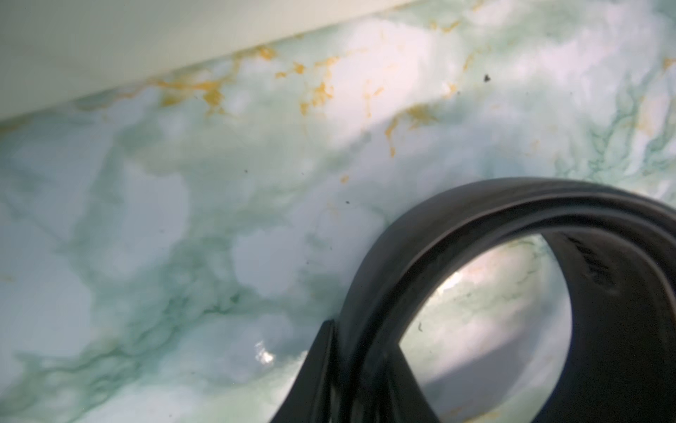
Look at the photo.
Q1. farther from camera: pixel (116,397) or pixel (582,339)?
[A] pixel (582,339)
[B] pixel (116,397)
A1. A

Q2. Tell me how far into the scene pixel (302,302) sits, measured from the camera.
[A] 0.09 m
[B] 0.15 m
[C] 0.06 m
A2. A

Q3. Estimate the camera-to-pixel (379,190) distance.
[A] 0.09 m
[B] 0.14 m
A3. A

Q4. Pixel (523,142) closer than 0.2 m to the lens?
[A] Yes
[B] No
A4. A

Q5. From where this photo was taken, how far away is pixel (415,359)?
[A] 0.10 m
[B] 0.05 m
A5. A

